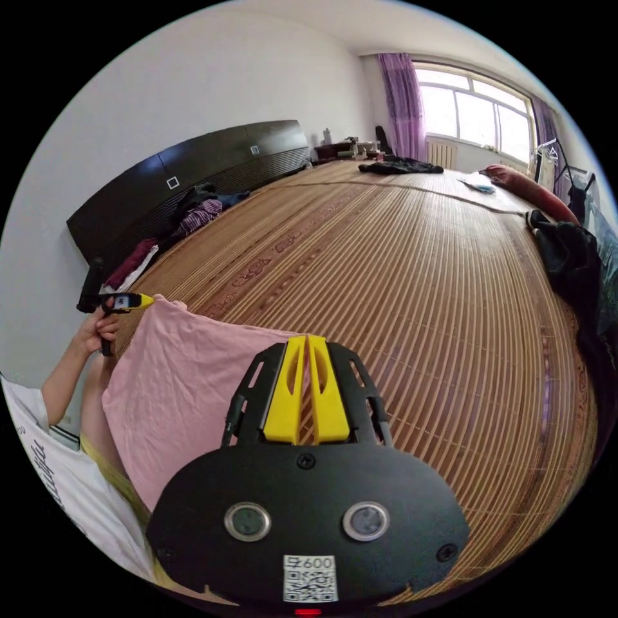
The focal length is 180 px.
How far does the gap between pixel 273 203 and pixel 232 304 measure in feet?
2.36

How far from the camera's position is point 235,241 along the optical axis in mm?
634

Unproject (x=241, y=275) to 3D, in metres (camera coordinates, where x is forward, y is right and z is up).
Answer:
(0.468, -0.175, 0.110)

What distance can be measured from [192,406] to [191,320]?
180 mm

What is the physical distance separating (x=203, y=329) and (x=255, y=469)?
324 millimetres

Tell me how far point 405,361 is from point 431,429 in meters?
0.10

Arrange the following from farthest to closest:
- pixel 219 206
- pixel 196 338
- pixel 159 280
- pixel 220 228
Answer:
pixel 219 206, pixel 220 228, pixel 159 280, pixel 196 338

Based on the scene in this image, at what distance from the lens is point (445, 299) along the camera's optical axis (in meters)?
0.28

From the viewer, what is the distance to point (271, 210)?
772mm

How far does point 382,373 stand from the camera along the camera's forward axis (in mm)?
232

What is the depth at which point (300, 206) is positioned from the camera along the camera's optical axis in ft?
2.32

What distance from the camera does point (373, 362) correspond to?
0.806 ft

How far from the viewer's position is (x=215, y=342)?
0.29m

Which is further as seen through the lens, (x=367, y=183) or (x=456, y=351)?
(x=367, y=183)

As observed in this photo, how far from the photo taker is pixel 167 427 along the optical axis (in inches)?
8.23

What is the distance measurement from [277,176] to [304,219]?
1.74 meters

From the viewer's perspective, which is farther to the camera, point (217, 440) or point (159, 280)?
point (159, 280)

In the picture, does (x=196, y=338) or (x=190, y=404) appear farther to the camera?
(x=196, y=338)

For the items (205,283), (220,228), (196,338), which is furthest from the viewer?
(220,228)

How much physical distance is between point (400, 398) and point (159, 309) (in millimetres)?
553

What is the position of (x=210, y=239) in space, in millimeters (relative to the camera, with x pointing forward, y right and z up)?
(738, -440, 354)

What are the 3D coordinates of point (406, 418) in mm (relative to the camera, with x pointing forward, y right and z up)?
(186, 127, -129)

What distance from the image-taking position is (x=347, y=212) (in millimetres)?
570
